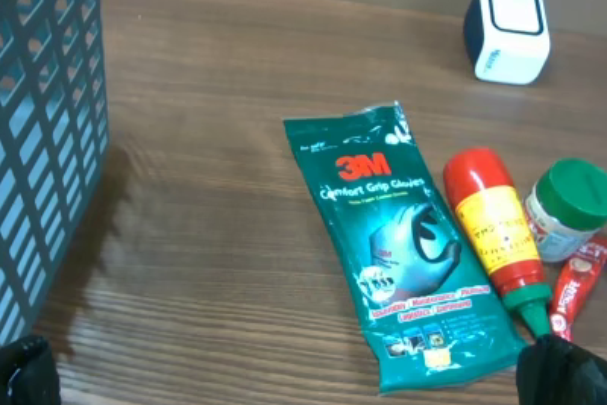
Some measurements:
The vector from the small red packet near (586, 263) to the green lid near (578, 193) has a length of 0.086 m.
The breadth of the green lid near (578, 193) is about 0.063 m.
